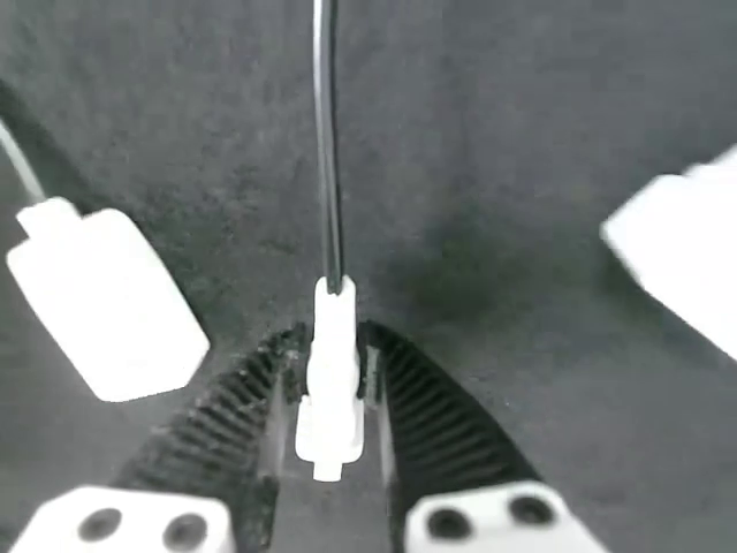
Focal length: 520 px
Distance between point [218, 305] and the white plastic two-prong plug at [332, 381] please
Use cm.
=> 5.4 centimetres
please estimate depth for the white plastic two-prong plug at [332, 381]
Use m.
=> 0.118 metres
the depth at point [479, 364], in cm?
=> 15.9 centimetres
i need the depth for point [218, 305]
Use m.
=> 0.156 metres
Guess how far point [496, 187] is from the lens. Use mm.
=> 126 millimetres
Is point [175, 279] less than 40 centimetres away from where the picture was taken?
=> yes
